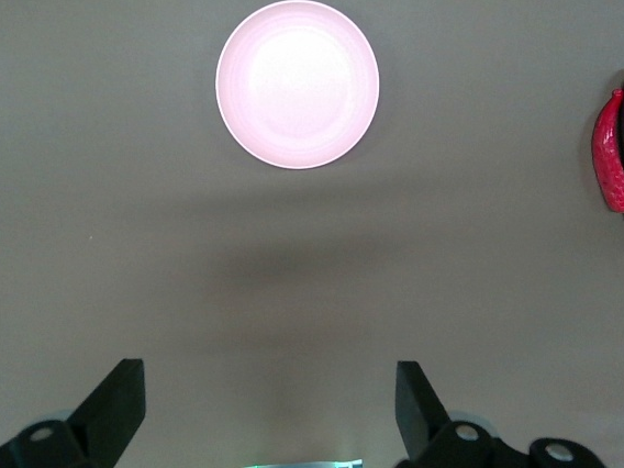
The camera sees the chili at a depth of 54.2 centimetres.
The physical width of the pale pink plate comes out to 19.8 centimetres.
